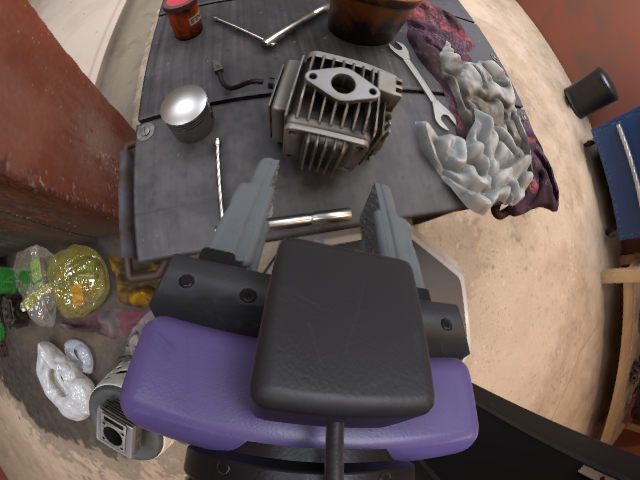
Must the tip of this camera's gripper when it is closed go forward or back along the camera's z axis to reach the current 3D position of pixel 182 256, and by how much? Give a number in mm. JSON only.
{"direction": "back", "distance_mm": 84}

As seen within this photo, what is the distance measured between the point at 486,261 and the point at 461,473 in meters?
0.784

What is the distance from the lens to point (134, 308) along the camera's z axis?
614 millimetres

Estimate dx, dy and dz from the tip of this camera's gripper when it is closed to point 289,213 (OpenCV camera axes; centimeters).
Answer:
(-3.1, 0.4, 10.0)

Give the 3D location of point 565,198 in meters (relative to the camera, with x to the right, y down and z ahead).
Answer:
(1.226, -0.207, 0.925)

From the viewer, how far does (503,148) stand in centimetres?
28.0

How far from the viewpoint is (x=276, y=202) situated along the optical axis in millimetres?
255

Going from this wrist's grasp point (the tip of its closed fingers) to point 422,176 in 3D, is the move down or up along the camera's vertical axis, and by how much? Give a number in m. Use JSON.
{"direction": "up", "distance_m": 0.043}

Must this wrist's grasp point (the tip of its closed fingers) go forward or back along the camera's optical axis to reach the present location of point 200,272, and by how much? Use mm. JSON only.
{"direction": "back", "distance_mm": 86}

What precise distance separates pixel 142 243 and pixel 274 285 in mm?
250

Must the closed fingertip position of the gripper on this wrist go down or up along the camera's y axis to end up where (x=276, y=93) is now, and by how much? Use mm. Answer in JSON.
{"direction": "up", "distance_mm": 91}

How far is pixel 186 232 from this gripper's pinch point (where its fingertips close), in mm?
157

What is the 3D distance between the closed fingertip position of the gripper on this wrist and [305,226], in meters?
0.097

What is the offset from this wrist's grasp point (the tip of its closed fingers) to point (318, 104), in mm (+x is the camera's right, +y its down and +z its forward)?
(-2, -79, 39)

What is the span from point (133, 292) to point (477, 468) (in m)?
0.788

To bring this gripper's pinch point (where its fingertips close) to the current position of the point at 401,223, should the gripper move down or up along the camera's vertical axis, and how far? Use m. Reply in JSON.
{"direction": "down", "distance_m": 0.021}

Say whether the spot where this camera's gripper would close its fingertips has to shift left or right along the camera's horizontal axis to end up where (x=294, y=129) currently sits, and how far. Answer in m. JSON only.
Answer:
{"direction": "left", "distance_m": 0.021}

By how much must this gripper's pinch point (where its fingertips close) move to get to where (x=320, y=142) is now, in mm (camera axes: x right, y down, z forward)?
(-1, -45, 41)

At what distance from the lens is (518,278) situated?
81.2 centimetres

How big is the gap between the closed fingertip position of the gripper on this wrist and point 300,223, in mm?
92
